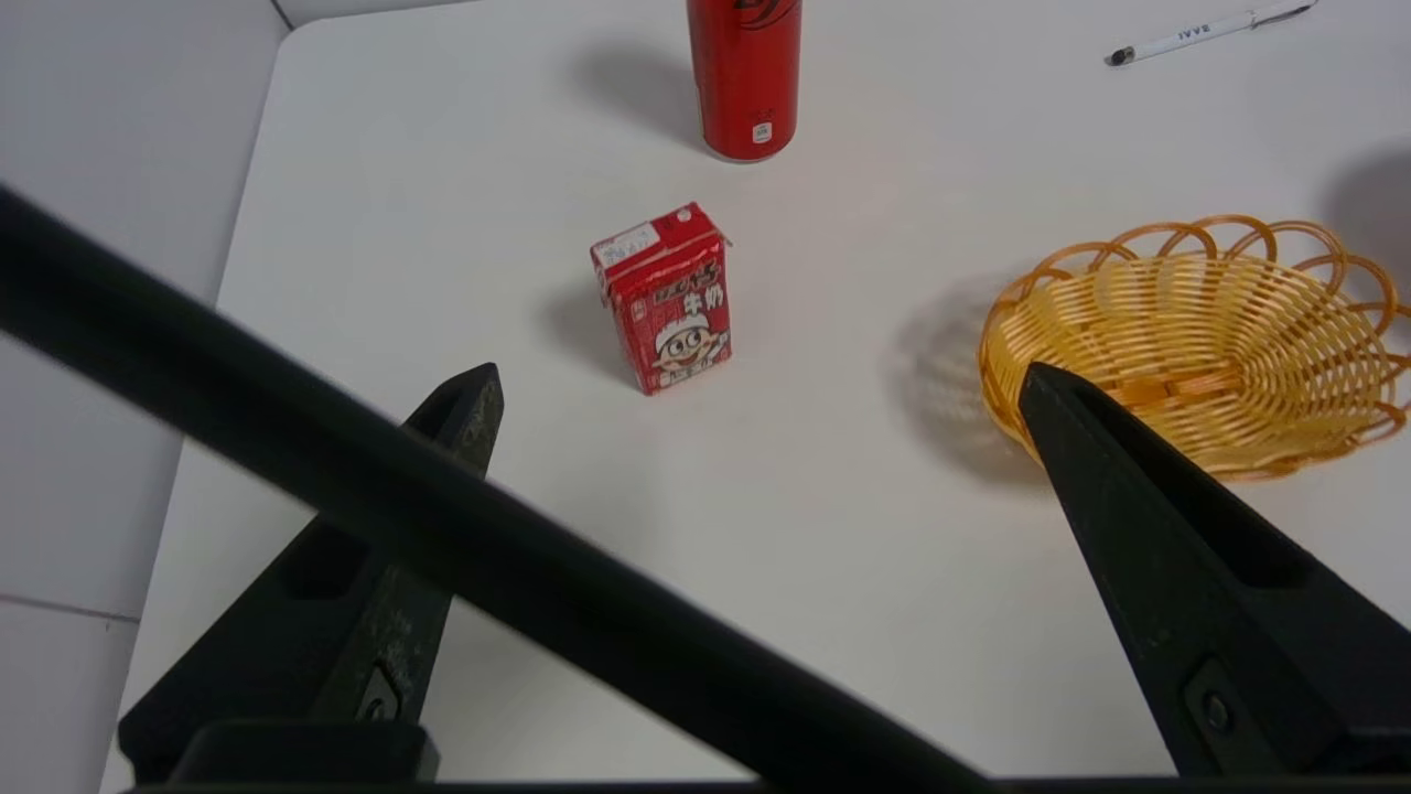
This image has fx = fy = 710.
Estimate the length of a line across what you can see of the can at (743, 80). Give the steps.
Real span ≈ 5.3 cm
Endpoints: (696, 80), (797, 80)
Span in pixels = 797 - 696 = 101 px
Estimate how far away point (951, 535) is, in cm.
31.1
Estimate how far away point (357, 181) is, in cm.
42.3
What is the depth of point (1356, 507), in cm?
30.4
